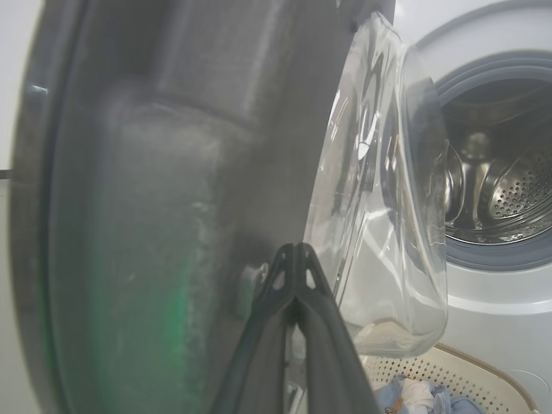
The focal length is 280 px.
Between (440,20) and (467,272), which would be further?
(467,272)

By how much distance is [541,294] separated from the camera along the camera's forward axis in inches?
16.41

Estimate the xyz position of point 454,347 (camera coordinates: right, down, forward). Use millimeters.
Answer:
(350, 276, 506)

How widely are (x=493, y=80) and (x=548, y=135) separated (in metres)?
0.11

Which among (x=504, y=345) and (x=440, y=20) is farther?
(x=504, y=345)

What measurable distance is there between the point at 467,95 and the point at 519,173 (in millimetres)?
153

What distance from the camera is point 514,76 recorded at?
0.36 metres

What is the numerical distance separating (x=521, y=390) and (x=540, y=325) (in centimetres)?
11.7

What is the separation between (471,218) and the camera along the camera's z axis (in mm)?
464

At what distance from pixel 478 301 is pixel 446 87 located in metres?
0.38

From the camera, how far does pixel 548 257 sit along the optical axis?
1.312 feet

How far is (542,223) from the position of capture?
402 millimetres

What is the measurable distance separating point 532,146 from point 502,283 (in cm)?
23.3

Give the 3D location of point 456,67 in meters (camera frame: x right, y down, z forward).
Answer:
(0.263, -0.204, 0.394)

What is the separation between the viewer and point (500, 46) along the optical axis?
0.36 m

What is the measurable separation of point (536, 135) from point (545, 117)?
0.03m

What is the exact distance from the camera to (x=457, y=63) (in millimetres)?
391

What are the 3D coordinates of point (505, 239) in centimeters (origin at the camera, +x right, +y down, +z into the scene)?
(38.8, 5.5, 43.7)

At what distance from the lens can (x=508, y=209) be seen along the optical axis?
1.412 feet

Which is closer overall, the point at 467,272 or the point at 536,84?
the point at 536,84

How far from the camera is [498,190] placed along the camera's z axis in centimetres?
43.2
